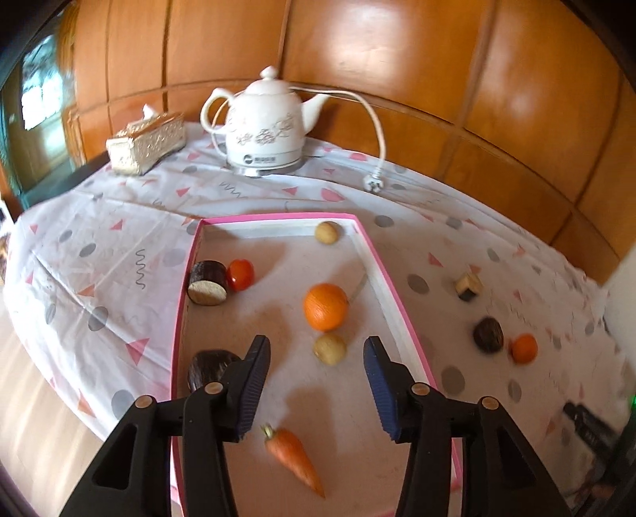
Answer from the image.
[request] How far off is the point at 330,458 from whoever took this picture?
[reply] Depth: 5.4 in.
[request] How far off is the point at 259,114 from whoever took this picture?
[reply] Depth: 12.5 in.
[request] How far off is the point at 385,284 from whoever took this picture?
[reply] Depth: 8.8 in.
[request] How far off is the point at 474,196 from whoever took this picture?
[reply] Depth: 17.2 in.
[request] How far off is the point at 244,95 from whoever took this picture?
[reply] Depth: 12.3 in.
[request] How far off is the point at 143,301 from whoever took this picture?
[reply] Depth: 7.9 in.
